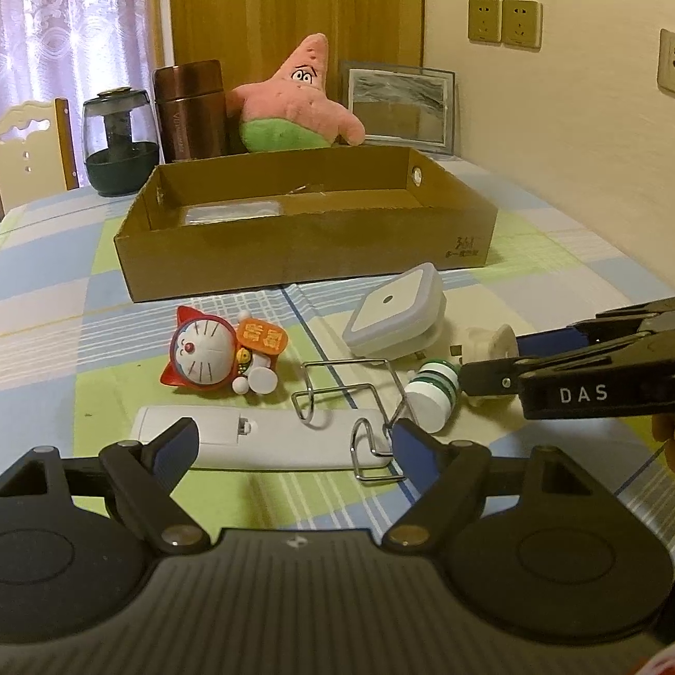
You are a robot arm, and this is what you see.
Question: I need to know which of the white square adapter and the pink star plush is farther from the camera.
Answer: The pink star plush, by depth.

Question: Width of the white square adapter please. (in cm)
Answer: About 6.9 centimetres.

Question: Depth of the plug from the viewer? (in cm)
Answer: Approximately 20.5 centimetres.

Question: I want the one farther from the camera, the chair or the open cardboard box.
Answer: I think the chair.

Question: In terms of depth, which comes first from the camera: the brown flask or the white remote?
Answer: The white remote is closer.

